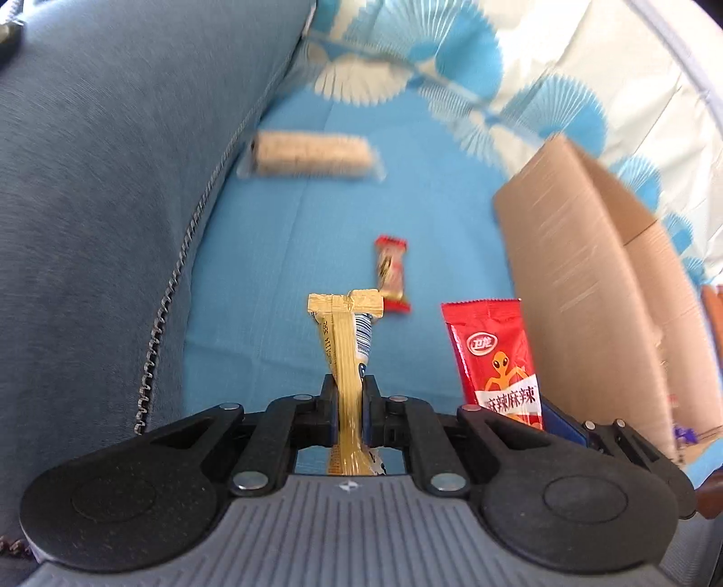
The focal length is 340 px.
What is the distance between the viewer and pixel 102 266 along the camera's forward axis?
90 millimetres

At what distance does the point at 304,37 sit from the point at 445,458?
523 mm

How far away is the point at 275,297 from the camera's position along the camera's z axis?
224mm

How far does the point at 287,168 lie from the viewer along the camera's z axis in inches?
10.76

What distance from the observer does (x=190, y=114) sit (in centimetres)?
12.8

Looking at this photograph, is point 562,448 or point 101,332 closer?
point 562,448

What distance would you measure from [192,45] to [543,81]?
1.864 ft

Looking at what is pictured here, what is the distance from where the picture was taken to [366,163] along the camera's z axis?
0.950ft

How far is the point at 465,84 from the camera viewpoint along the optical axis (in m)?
0.437

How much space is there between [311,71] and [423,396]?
1.400ft

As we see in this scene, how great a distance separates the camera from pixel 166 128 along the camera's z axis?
0.364 feet

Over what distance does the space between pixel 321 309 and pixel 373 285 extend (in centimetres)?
10.6

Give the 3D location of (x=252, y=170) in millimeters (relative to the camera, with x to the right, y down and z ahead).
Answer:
(-85, -113, 265)

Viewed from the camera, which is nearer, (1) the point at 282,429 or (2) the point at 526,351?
(1) the point at 282,429

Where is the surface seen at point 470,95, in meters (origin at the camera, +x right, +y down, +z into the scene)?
(0.195, -0.338, 0.450)

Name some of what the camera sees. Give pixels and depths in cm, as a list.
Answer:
- small red candy [391,273]: 25.5 cm
- pale rice-cracker bar [312,156]: 27.1 cm
- yellow snack packet [346,357]: 14.2 cm
- dark blue sofa backrest [113,181]: 8.7 cm
- cardboard box [583,289]: 23.2 cm

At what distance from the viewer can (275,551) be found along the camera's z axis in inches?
1.61

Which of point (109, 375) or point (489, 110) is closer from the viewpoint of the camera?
point (109, 375)
